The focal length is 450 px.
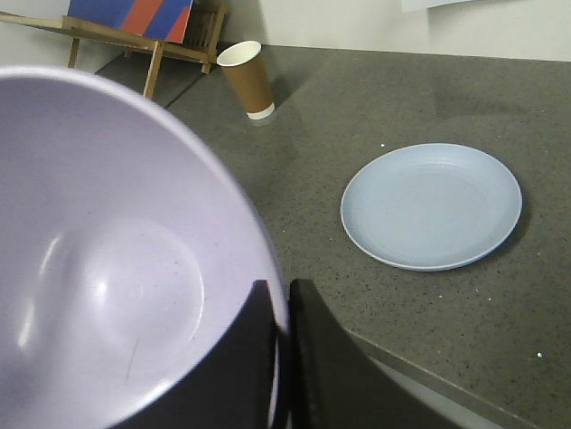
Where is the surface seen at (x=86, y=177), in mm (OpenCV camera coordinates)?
(-70, -13, 157)

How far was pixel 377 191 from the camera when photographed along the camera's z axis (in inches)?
25.56

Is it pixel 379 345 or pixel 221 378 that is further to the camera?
pixel 379 345

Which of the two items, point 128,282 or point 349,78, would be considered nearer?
point 128,282

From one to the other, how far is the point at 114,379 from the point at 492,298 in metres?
0.444

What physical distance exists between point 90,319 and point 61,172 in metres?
0.056

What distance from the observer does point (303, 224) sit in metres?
0.664

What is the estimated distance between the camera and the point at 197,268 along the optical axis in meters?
0.166

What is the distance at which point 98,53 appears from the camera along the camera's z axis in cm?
136.5

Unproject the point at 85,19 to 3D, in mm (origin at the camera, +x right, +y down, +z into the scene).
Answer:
(-527, -514, 1169)

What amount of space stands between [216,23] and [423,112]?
1.974 feet

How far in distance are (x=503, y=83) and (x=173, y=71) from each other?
823mm

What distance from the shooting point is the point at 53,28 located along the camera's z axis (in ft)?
3.203

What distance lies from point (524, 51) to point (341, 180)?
0.405 metres

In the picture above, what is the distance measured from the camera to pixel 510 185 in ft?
1.844

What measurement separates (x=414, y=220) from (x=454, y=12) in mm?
442

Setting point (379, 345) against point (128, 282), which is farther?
point (379, 345)

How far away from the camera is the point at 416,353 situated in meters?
0.483

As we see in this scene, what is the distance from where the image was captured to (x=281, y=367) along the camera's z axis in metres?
0.102

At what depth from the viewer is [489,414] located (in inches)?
17.75

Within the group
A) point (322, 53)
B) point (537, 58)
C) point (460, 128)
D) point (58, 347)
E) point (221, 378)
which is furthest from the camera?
point (322, 53)

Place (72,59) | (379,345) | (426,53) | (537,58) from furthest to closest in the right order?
1. (72,59)
2. (426,53)
3. (537,58)
4. (379,345)

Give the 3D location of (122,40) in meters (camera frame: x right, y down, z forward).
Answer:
(-0.351, -0.375, 0.955)
